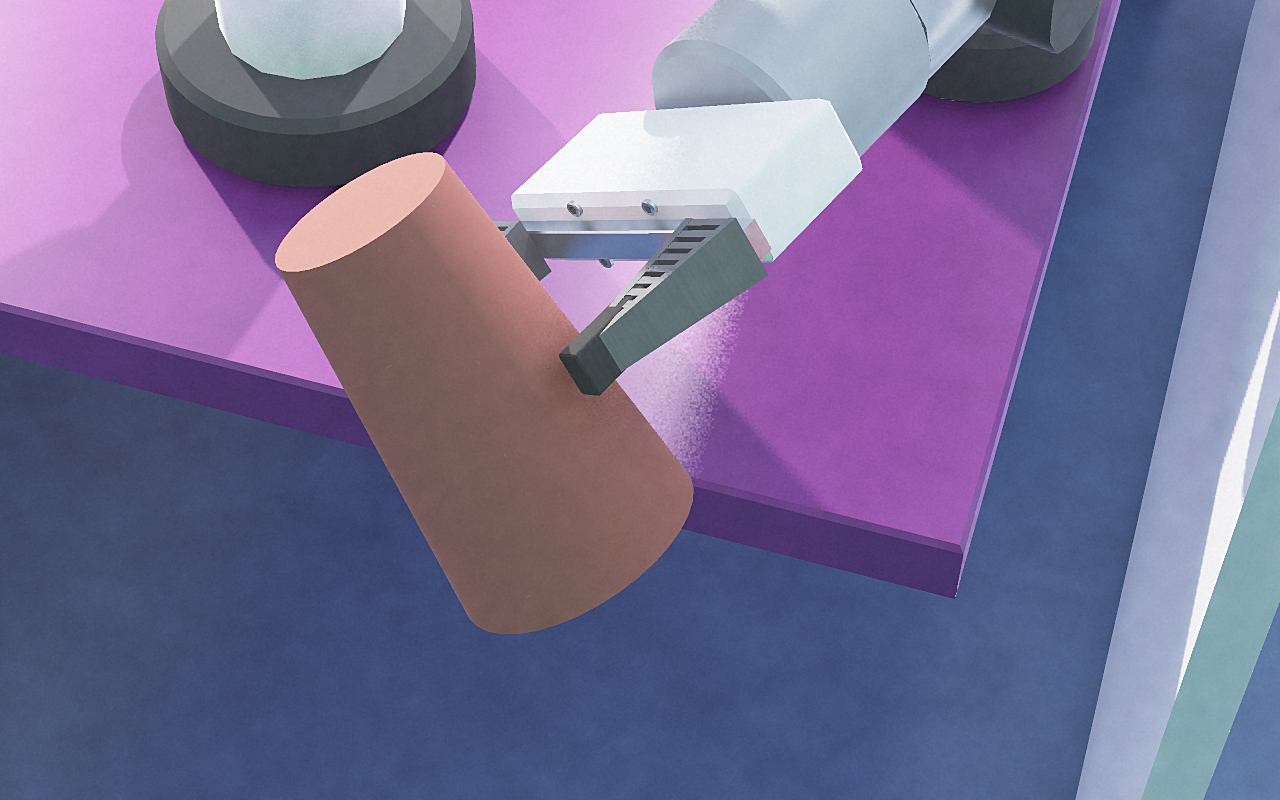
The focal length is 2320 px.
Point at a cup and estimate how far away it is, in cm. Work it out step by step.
Position in the image: (480, 399)
Endpoints: (372, 170), (607, 598)
Apparent span = √((607 - 372)² + (598 - 170)²) = 488 px
True span ≈ 12.8 cm
Depth = focal length × true span / apparent span = 2320 × 12.8 / 488 = 60.9 cm
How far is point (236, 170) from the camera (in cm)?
86.2
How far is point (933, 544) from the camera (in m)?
0.77
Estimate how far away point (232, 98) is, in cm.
84.4
